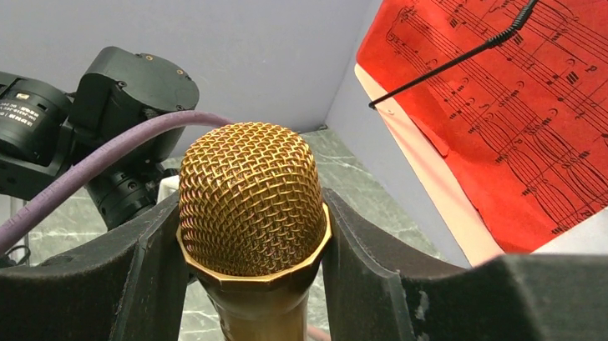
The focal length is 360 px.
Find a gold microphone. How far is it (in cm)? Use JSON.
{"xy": [253, 235], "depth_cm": 9.6}
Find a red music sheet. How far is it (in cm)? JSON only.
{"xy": [514, 114], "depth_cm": 17.4}
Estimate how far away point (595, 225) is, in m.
0.133
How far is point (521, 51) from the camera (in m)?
0.173
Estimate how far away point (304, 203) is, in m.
0.101
